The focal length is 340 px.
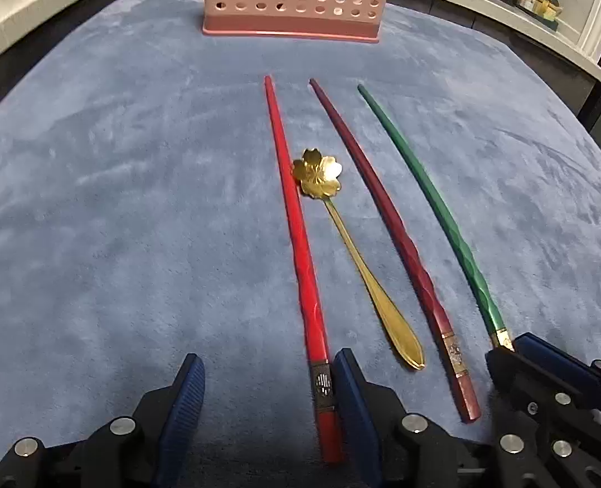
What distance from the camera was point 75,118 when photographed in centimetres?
19.8

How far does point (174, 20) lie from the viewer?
318 mm

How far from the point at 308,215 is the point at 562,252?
7.01 inches

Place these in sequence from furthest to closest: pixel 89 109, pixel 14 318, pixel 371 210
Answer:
pixel 89 109
pixel 371 210
pixel 14 318

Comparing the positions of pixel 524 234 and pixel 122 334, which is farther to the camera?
pixel 524 234

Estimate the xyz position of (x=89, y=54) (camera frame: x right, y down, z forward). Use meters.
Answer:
(-0.206, -0.200, 0.261)

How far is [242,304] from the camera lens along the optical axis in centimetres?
13.8

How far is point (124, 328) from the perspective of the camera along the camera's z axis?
124 mm

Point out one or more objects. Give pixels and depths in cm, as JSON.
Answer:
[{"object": "maroon chopstick", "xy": [407, 253], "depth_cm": 15.8}, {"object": "red chopstick", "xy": [300, 265], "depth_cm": 15.0}, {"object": "green chopstick", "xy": [447, 219], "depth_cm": 17.8}, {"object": "gold flower-bowled spoon", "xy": [354, 253], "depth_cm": 15.9}, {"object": "blue cloth", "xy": [70, 243], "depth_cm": 14.1}]

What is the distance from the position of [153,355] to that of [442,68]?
0.370 m

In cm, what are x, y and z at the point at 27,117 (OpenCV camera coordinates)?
(-21.5, -10.9, 19.8)

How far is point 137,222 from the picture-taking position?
15.3cm

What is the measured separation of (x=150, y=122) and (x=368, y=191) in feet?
0.470

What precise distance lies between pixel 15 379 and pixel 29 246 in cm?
7.0

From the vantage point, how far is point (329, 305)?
0.143 m

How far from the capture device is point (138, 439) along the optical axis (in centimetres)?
6.6

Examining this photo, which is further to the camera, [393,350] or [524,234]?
[524,234]

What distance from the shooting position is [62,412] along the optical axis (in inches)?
3.88
